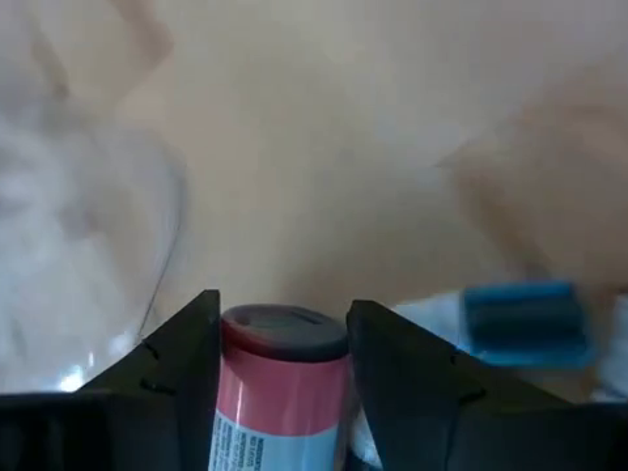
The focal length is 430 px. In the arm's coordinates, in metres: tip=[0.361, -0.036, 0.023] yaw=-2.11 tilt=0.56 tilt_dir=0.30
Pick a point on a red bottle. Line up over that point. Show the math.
Red bottle: at (274, 390)
Where the gripper would land: (292, 313)
Offset right in the picture ≈ 0.001 m
Offset up in the picture ≈ -0.015 m
Picture right, in the arm's axes = (cos(yaw), sin(yaw)) = (cos(-2.11), sin(-2.11)) = (-0.513, -0.858)
Picture up, in the arm's axes = (-sin(yaw), cos(yaw)) = (0.858, -0.513)
Move = offset right × picture right + offset up × picture up = 0.001 × (-0.513, -0.858) + (-0.015) × (0.858, -0.513) = (-0.013, 0.007) m
Goal = tip + move = (0.361, -0.036) + (-0.013, 0.007) = (0.348, -0.029) m
Distance to move = √((-0.013)² + 0.007²) = 0.015 m
Lined up to begin with (within 0.02 m)? 0.015 < 0.02, so yes
